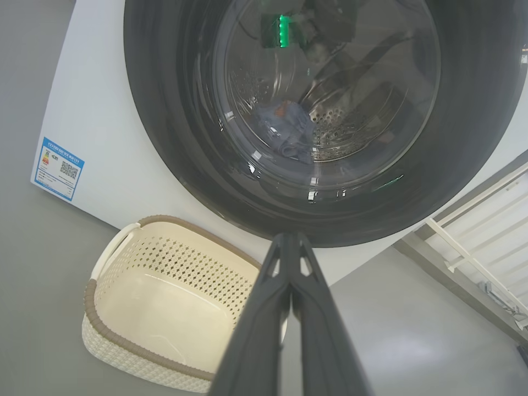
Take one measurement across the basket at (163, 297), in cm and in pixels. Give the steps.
True span ~ 22.6 cm
Edge pixels: (131, 373), (195, 226)
Apparent span = sqrt((195 - 131)**2 + (373 - 226)**2) = 160 px
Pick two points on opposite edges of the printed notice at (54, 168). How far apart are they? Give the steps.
True span ~ 6.8 cm
Edge pixels: (38, 159), (77, 180)
Apparent span = sqrt((77 - 38)**2 + (180 - 159)**2) = 44 px
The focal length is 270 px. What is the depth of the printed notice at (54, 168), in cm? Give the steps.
Distance from the camera = focal length * true span / apparent span = 270 * 6.8 / 44 = 41.7 cm
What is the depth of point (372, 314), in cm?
90.0
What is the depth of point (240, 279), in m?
0.526
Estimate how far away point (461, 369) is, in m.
1.045
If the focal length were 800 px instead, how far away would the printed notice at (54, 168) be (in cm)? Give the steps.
Distance from the camera = focal length * true span / apparent span = 800 * 6.8 / 44 = 123.6 cm
